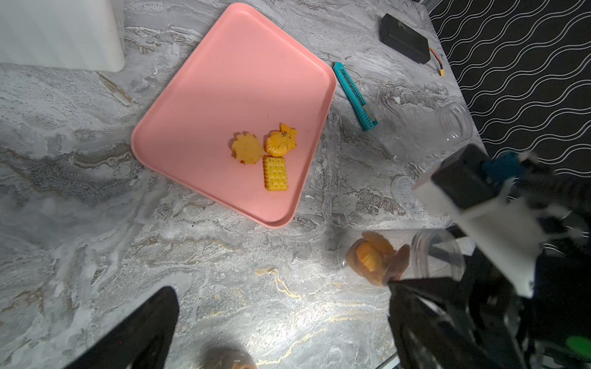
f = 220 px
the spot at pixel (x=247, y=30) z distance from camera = 0.362 m
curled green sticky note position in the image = not found
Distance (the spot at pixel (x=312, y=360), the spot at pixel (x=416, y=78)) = 0.609 m
